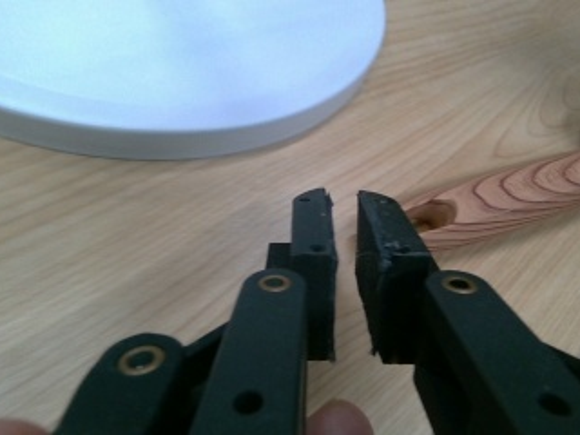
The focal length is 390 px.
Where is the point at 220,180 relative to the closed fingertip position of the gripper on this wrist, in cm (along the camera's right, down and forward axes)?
(-3.5, -1.3, 1.1)

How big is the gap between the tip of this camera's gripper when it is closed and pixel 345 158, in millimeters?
37

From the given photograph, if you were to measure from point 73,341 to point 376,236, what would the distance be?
72 mm

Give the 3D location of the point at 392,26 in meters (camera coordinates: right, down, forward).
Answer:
(0.051, -0.095, 0.194)

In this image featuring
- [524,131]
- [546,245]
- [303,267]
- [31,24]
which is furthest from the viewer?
[524,131]

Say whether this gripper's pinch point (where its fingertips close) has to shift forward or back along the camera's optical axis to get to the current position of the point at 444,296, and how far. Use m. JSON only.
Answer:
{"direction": "back", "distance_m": 0.048}

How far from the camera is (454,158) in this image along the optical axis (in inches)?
6.12

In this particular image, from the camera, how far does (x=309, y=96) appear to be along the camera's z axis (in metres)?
0.14

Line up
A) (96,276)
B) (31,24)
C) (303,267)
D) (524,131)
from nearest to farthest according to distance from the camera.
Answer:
(303,267) < (96,276) < (31,24) < (524,131)

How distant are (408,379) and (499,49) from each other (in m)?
0.19

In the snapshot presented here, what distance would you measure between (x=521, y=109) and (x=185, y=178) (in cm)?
16.4

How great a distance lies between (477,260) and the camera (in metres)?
0.13

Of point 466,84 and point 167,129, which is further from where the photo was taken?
point 466,84

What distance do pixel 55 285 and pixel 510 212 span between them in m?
0.13

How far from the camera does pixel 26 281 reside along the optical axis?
0.309 feet

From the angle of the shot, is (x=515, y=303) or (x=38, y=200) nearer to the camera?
(x=38, y=200)

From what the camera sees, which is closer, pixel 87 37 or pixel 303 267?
pixel 303 267

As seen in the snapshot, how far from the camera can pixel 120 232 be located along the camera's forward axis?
10.6 cm

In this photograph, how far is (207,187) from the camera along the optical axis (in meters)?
0.12

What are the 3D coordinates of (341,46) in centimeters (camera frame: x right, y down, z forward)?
(2.1, -6.8, 15.6)

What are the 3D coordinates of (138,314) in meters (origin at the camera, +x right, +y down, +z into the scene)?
(-0.037, 0.024, 0.097)

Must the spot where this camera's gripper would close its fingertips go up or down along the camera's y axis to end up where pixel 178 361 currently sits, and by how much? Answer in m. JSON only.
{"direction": "down", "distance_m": 0.018}

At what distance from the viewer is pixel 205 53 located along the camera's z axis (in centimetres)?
13.5

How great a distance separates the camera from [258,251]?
113 mm

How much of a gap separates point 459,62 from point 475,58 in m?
0.01

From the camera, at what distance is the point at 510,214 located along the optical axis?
12.6 cm

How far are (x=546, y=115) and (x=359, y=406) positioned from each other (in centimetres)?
17.3
